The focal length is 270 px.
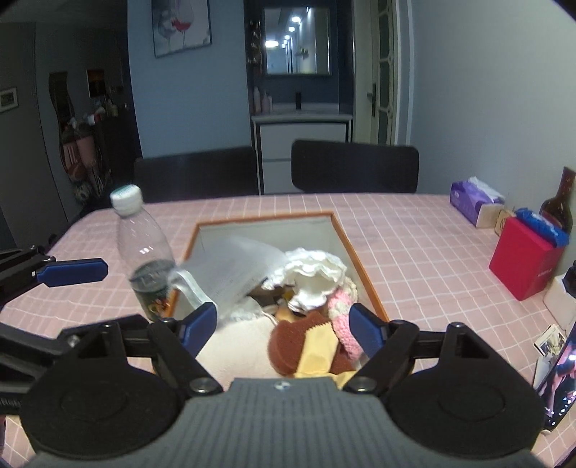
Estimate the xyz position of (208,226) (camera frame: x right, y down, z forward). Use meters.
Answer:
(-0.117, -0.026, 0.404)

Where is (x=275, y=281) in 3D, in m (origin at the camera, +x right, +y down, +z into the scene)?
(-0.011, 0.042, 0.303)

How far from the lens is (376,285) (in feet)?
1.423

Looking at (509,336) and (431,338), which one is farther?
(509,336)

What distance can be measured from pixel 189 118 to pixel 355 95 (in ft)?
4.099

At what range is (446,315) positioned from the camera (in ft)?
1.181

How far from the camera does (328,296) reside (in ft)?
0.999

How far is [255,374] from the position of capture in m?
0.259

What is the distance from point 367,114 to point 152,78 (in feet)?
5.435

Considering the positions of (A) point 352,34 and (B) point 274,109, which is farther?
(B) point 274,109

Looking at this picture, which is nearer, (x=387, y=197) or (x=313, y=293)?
(x=313, y=293)

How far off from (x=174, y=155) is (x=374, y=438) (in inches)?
34.83

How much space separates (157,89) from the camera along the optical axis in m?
1.636

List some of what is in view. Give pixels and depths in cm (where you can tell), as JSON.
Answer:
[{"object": "phone", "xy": [561, 377]}, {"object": "dark bottle", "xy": [559, 205]}, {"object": "purple tissue pack", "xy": [475, 201], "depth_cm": 57.1}, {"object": "clear plastic bottle", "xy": [143, 259]}, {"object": "grey translucent bag", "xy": [237, 270], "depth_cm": 31.2}, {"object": "yellow cloth", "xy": [319, 351], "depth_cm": 25.0}]

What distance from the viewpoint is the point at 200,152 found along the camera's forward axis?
0.779m

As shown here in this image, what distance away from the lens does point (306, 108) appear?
2.304m

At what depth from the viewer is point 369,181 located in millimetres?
794

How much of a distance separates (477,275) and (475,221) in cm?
22.1
